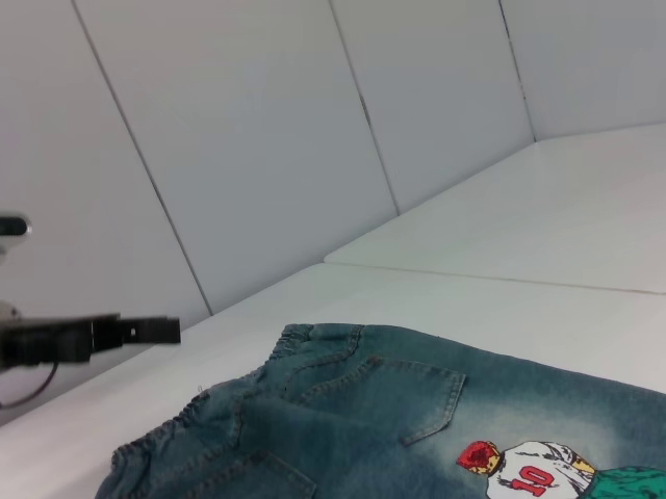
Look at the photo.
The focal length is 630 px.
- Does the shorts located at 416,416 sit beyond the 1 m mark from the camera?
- no
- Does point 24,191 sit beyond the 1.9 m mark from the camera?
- no
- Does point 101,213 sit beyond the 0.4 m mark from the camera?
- yes
